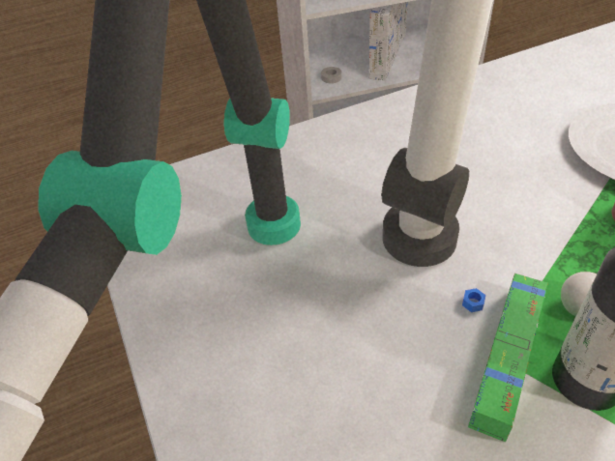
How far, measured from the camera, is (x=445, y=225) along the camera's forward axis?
692mm

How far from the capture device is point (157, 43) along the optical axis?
361mm

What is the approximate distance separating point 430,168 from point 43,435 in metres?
1.325

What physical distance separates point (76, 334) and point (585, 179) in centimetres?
77.7

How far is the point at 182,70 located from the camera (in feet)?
8.968

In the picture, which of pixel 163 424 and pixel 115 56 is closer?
pixel 115 56

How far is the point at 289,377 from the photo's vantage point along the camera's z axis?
64.9 cm

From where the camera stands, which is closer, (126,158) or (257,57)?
(126,158)

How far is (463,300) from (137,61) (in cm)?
49.2

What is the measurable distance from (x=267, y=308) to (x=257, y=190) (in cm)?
15.5

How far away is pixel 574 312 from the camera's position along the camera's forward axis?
2.146 ft

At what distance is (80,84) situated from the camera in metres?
2.697

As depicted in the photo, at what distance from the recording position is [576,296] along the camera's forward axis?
2.114 ft

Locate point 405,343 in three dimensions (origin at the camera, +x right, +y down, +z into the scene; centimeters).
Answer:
(11.8, 13.6, 66.9)

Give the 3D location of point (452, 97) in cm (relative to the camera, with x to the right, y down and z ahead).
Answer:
(15.7, -14.5, 60.4)

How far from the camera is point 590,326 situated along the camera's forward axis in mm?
527

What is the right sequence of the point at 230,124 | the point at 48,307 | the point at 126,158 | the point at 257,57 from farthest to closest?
the point at 230,124 > the point at 257,57 > the point at 126,158 > the point at 48,307
